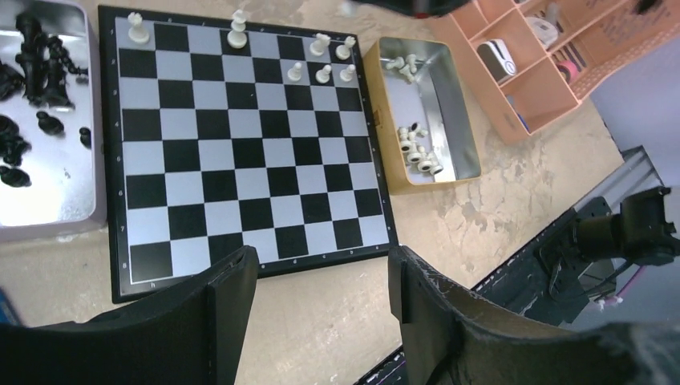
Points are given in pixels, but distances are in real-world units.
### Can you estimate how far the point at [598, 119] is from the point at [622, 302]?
~13.2 inches

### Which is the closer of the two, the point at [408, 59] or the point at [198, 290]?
the point at [198, 290]

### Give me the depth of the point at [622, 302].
~21.2 inches

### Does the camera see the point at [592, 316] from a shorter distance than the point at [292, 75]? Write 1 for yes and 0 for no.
0

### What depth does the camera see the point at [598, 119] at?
~25.5 inches

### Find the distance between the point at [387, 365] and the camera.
~14.7 inches

